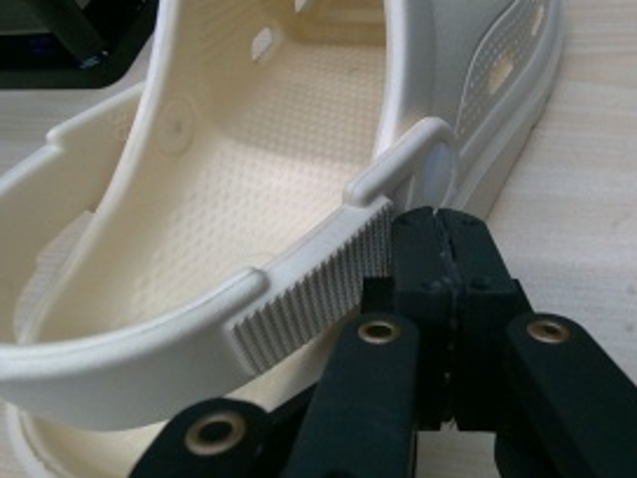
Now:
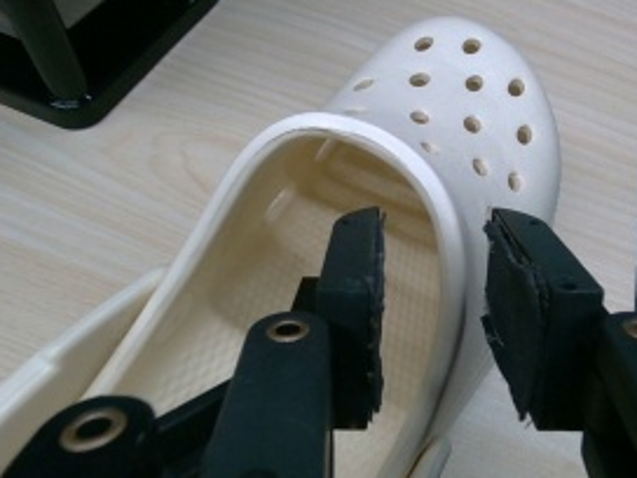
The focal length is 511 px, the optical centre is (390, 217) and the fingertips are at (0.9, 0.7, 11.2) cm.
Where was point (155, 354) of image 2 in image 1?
[170, 169]
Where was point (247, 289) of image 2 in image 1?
[254, 116]
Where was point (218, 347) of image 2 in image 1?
[236, 163]
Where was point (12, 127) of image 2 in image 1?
[58, 102]
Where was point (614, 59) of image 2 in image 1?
out of view
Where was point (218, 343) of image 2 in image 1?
[235, 159]
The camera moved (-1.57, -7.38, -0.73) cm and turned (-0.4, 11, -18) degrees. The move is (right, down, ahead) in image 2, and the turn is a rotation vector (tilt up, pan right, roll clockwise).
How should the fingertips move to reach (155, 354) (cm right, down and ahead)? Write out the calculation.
Match in image 1: (170, 169)
Lens distortion: small
With the camera's turn undone = (170, 169) rotated by (0.4, -11, 18) degrees = (73, 71)
Disparity in y = 71 − 354 = -283 px
Pixels from centre = 71 − 217 = -146 px
Depth = (focal length × move down − pixels from centre × move ahead) / disparity = (511 × (-7.38) − (-146) × (-0.73)) / (-283) = (-3771.18 − 106.58) / (-283) = -3877.76 / (-283) = 13.7 cm
Right of the camera = (x − centre x) × depth / focal length = (155 − 390) × 13.7 / 511 = -6.3 cm
Down from the camera = (y − centre y) × depth / focal length = (354 − 217) × 13.7 / 511 = 3.7 cm
Offset = (right, down, depth) − fingertips = (-6.3, 3.7, 13.7) − (0.9, 0.7, 11.2) = (-7.2, 3.0, 2.5) cm
Between the fingers? no
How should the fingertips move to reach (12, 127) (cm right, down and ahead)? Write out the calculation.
Match in image 1: (58, 102)
Lens distortion: small
With the camera's turn undone = (58, 102) rotated by (0.4, -11, 18) degrees = (-38, -49)
Disparity in y = -49 − 127 = -176 px
Pixels from centre = -49 − 217 = -266 px
Depth = (focal length × move down − pixels from centre × move ahead) / disparity = (511 × (-7.38) − (-266) × (-0.73)) / (-176) = (-3771.18 − 194.18) / (-176) = -3965.36 / (-176) = 22.5 cm
Right of the camera ≈ -16.8 cm
Down from the camera ≈ -4.0 cm
Offset = (right, down, depth) − fingertips = (-16.8, -4.0, 22.5) − (0.9, 0.7, 11.2) = (-17.7, -4.7, 11.3) cm
Between the fingers? no
